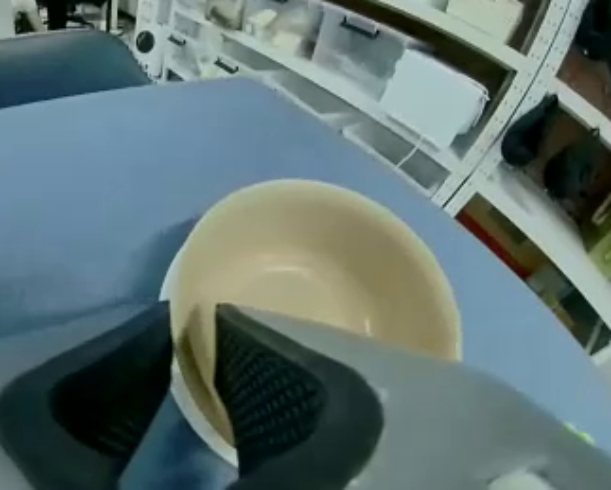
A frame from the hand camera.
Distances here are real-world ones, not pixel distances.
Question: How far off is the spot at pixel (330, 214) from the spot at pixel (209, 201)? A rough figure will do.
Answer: approximately 8 cm

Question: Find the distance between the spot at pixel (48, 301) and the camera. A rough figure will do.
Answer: approximately 10 cm

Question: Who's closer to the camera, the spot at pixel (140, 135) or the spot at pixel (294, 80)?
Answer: the spot at pixel (140, 135)

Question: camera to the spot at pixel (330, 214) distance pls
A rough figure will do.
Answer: approximately 15 cm

